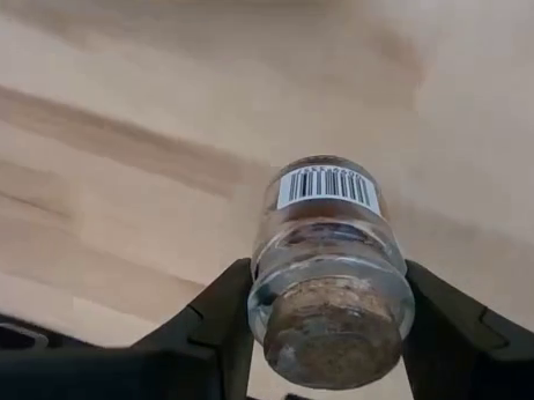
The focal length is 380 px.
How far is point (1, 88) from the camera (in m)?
0.209
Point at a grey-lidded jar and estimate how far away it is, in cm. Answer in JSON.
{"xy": [331, 301], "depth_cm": 7.3}
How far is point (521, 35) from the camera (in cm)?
15.7
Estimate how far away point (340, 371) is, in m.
0.080
